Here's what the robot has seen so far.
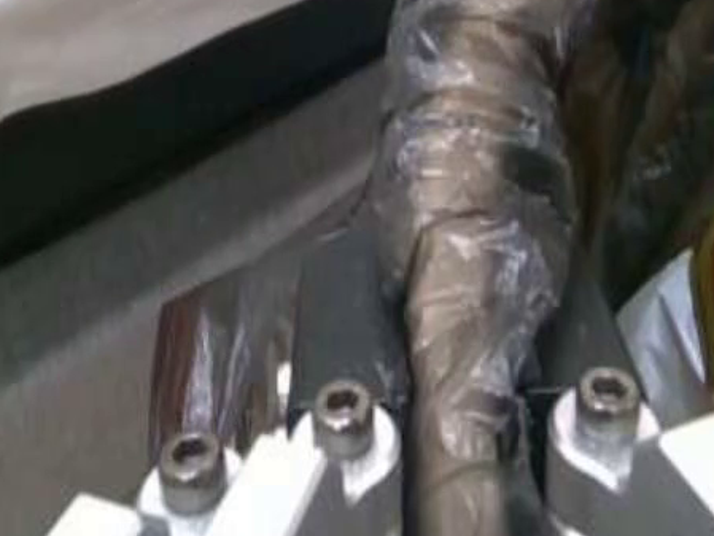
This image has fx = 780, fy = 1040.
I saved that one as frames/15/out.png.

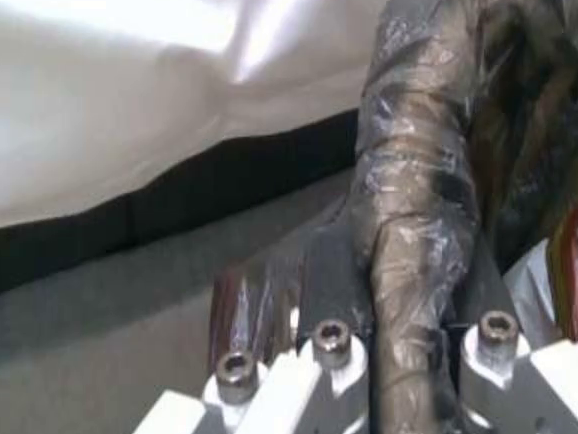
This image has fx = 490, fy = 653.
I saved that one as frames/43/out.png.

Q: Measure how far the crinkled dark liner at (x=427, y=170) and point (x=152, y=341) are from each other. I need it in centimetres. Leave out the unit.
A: 37.2
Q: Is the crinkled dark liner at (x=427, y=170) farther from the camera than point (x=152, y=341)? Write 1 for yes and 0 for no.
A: 0
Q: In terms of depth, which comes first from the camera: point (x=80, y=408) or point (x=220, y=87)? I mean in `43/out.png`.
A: point (x=220, y=87)
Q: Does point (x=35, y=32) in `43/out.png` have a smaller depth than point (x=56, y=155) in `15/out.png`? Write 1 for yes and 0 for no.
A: 1
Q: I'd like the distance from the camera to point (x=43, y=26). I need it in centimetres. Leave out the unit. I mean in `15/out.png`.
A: 24.1
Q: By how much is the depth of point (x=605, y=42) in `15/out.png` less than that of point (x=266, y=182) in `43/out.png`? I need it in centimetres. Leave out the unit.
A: 30.0
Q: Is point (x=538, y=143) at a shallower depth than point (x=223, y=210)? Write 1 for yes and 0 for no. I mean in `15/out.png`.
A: 1
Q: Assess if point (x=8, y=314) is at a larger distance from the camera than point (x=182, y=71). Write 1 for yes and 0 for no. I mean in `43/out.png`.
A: 1
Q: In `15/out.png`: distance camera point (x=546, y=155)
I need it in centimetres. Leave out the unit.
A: 12.5
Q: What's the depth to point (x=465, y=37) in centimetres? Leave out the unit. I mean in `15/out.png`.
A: 13.1
